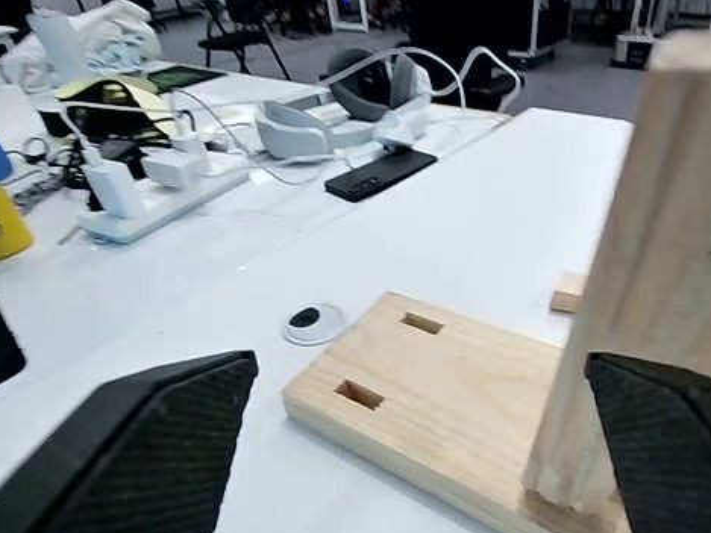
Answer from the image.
[request] So how far away from us is the surface at (258,435) in this picture, in inches?
[reply] approximately 11.3 inches
[request] The surface at (472,362) or the surface at (244,324): which one is farther away from the camera?
[reply] the surface at (244,324)
[request] What's farther from the viewpoint: the surface at (382,442) or the surface at (73,279)?
[reply] the surface at (73,279)
[request] Tell me how far into the scene the surface at (355,230) sits, measured from the camera. Give it in inches.
[reply] approximately 19.1 inches
[request] does the surface at (8,323) sit further than 26 inches away from the lens
(yes/no)
[reply] no
